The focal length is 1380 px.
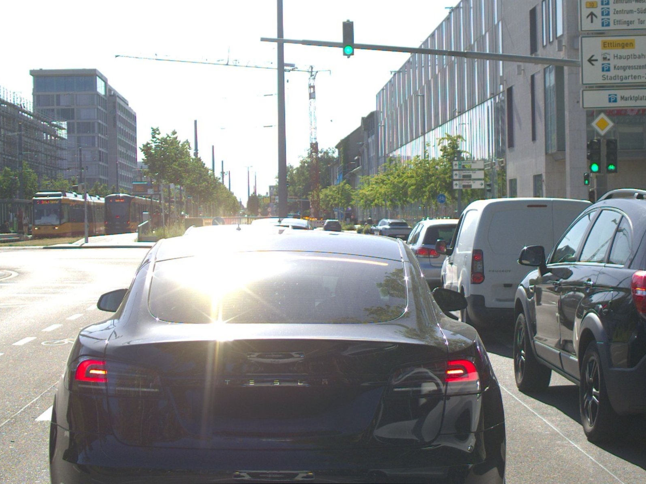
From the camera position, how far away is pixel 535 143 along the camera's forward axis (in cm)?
7943

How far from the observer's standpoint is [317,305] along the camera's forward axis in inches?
326

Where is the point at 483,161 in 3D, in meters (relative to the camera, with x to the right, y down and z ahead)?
(9.17, -4.57, 79.30)

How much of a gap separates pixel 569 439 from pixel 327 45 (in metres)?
24.3

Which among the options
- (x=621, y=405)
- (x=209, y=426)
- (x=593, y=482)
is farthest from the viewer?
(x=621, y=405)

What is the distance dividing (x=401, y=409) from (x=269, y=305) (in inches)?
120

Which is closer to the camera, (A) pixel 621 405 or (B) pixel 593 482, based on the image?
(B) pixel 593 482

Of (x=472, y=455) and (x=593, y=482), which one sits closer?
(x=472, y=455)

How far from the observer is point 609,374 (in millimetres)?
8836

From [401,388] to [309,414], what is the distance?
1.23 ft

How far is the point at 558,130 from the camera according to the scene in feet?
241

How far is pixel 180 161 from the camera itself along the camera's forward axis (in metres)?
74.2

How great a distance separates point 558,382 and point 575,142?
6041 centimetres

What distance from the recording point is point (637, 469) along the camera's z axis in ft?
27.8

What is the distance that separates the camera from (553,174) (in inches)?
2908

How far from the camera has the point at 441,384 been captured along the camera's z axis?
533cm

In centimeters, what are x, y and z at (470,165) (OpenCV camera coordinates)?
(843, -435, 7935)

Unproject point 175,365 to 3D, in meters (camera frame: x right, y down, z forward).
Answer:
(-0.56, 0.46, 5.25)

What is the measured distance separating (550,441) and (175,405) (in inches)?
186

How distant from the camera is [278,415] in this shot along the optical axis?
17.6ft

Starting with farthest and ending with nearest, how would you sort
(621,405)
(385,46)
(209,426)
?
(385,46)
(621,405)
(209,426)

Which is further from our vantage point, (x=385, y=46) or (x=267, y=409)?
(x=385, y=46)

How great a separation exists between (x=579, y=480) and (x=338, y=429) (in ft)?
10.2
